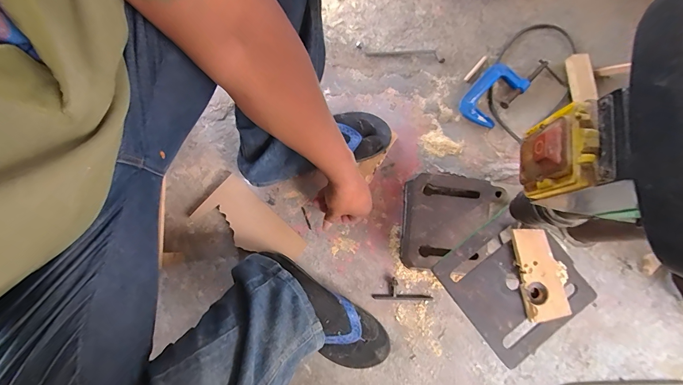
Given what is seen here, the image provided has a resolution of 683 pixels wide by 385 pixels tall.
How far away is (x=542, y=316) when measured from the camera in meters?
0.447

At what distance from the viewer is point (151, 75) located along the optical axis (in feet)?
1.091

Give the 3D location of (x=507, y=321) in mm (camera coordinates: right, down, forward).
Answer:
(216, 169, 454)

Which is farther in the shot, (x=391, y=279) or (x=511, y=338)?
(x=391, y=279)

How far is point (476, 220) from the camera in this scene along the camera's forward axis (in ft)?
2.038

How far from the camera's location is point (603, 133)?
187 mm

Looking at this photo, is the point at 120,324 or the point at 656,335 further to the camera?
the point at 656,335

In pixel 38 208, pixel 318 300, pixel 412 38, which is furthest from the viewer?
pixel 412 38

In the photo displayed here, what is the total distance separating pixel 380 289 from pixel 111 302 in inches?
17.40

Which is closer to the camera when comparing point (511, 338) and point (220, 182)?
point (511, 338)

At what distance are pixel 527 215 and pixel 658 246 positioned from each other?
242mm

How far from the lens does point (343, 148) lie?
0.458 metres

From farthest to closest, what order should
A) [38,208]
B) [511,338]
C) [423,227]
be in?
[423,227], [511,338], [38,208]

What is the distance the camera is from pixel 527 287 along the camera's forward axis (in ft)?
1.499

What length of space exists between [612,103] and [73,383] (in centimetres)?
40.1

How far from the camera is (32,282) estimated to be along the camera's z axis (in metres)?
0.266

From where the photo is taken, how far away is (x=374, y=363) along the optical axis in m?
0.590

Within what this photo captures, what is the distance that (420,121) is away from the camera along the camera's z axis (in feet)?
2.275

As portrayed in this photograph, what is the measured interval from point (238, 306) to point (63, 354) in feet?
0.664

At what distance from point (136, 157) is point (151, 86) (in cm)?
7.6

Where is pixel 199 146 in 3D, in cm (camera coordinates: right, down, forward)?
(-28.8, -9.2, 66.3)

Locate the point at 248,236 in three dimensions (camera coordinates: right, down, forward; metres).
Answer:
(-0.177, 0.083, 0.623)

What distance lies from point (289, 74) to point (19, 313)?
31.4 cm
